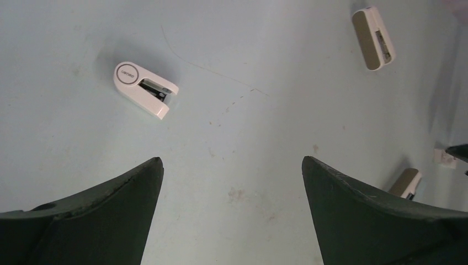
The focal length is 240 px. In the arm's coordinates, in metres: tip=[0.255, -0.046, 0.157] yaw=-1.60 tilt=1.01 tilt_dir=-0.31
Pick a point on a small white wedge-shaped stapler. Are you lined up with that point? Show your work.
Small white wedge-shaped stapler: pixel (142, 85)
Where the gripper would land if it went straight down: (183, 155)
Gap right in the image ≈ -0.050 m
Gap up in the image ≈ 0.075 m
Image right, in the arm's axes = (cos(yaw), sin(yaw)) = (cos(-1.60), sin(-1.60)) = (-0.029, -1.000)
Image up, in the arm's axes = (-sin(yaw), cos(yaw)) = (1.000, -0.029)
Move = gap right × image right + gap up × image up = -0.050 × (-0.029, -1.000) + 0.075 × (1.000, -0.029) = (0.076, 0.048) m
Target = tip + move = (0.255, -0.046) + (0.076, 0.048) = (0.331, 0.002) m
Length of the move = √(0.076² + 0.048²) = 0.090 m
Lined up (within 0.02 m)? 0.090 ≥ 0.02, so no
